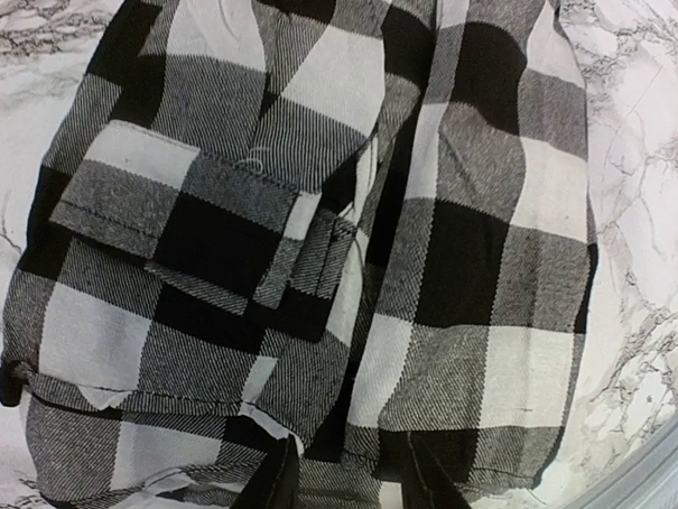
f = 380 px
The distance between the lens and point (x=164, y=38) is 11.3 cm.
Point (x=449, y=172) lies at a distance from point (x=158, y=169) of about 9.8 cm.
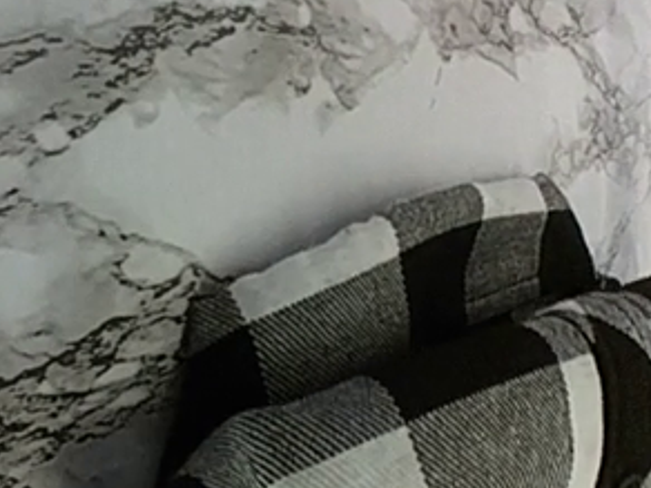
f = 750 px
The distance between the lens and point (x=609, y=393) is 15.3 cm.
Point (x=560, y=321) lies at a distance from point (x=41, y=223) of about 10.6 cm.
